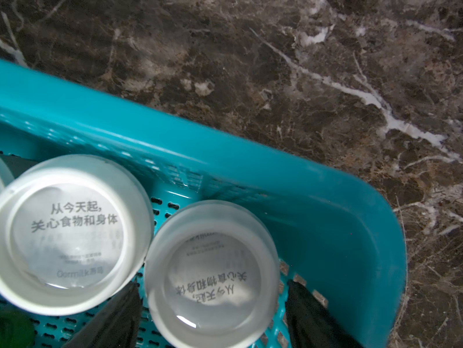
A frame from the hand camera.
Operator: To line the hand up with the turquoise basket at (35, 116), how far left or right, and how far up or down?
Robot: 64 mm to the left and 75 mm up
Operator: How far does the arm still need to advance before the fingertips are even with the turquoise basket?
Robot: around 9 mm
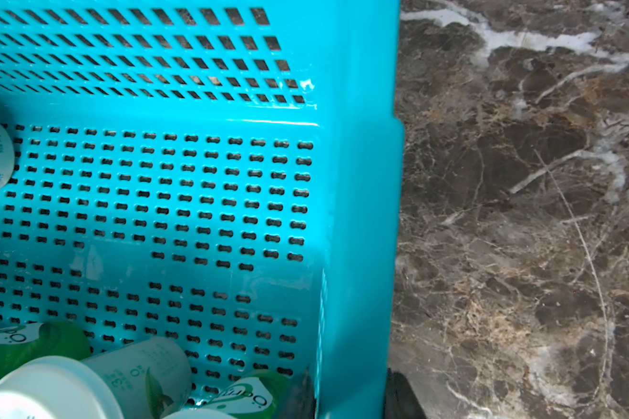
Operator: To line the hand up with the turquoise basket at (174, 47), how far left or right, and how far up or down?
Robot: 77 mm to the left and 81 mm up
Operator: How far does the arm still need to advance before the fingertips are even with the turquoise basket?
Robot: around 95 mm
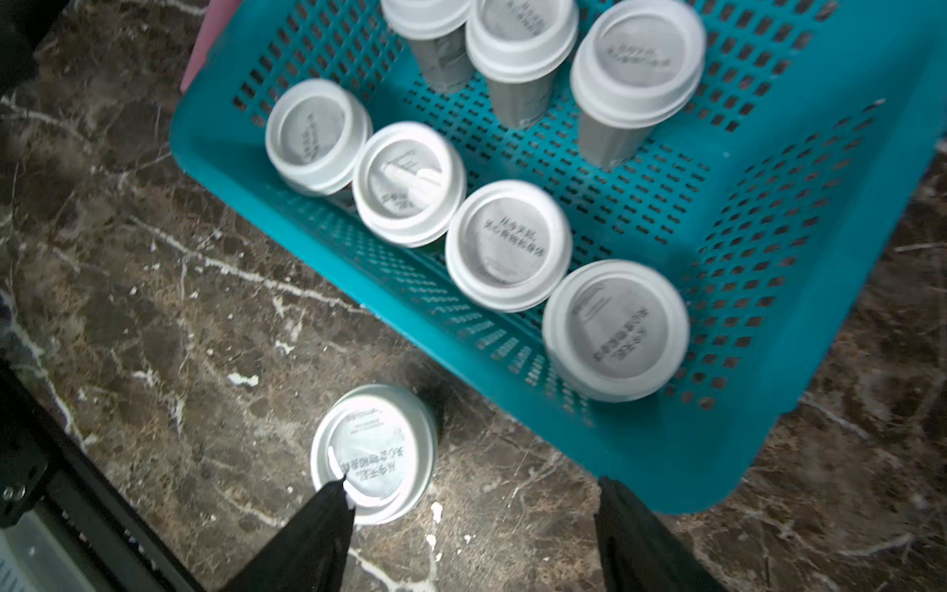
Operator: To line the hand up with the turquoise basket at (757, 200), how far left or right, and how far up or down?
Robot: 174 mm to the right and 50 mm up
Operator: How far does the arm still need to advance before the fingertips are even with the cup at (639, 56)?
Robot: around 172 mm
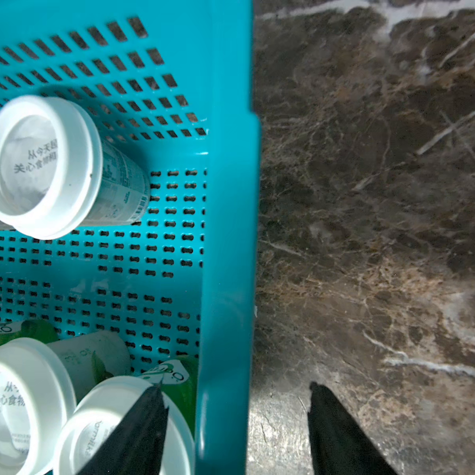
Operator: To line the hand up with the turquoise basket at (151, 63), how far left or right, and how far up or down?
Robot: 39 mm to the left and 102 mm up
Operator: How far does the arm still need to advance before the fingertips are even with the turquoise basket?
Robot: around 82 mm
